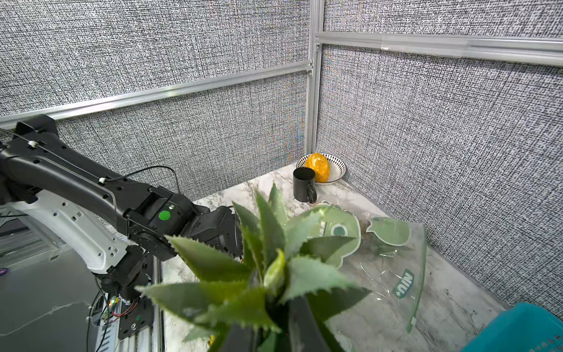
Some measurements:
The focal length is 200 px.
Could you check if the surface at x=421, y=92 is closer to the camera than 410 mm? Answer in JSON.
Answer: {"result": false}
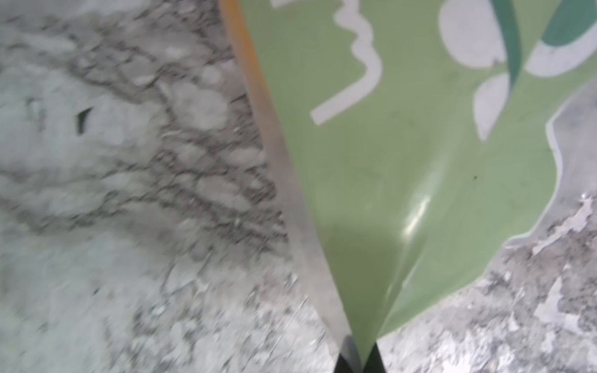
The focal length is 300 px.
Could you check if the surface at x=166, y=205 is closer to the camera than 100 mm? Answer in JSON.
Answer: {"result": false}
